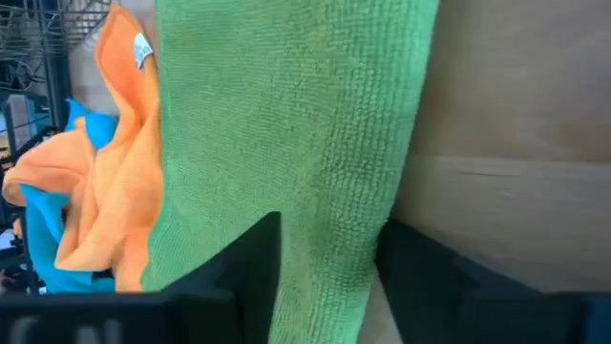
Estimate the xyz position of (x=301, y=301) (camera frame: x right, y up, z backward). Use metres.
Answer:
(-0.001, -0.045, -0.104)

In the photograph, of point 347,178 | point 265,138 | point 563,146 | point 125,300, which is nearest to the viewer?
point 125,300

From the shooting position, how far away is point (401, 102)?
76 mm

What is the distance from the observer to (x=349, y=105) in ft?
0.271

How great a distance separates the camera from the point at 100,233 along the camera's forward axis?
0.219 metres

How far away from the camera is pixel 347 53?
81 millimetres

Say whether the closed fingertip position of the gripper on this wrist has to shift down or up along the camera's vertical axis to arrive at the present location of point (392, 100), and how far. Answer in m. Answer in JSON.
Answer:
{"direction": "up", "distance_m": 0.036}

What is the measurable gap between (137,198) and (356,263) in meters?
0.171

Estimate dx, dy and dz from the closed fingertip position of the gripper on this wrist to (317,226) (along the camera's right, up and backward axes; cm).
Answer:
(-0.7, 0.1, 1.2)

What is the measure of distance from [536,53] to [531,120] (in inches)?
0.50

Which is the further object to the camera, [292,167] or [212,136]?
[212,136]

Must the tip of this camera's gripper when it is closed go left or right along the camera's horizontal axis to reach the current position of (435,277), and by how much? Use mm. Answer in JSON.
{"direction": "right", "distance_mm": 18}

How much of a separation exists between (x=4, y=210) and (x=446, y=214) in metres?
0.564

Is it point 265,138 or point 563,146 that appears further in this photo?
point 265,138

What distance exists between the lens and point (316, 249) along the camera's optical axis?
0.098 metres

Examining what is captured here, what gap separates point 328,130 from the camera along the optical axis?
0.292ft

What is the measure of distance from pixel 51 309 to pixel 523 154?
0.266 feet

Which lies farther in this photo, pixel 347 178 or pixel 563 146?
pixel 347 178

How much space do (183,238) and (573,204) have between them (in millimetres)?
159

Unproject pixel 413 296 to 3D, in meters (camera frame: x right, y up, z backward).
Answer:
(0.027, -0.031, -0.076)

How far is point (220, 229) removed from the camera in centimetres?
14.2

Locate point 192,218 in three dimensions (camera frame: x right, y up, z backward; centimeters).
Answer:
(-5.7, -2.5, -15.6)

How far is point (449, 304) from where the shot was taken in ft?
0.204

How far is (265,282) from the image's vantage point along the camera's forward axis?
7.4cm

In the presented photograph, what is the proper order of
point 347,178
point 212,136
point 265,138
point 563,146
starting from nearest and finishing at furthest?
point 563,146
point 347,178
point 265,138
point 212,136

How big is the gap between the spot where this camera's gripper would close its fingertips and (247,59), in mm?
70

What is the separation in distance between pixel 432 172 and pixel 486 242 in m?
0.021
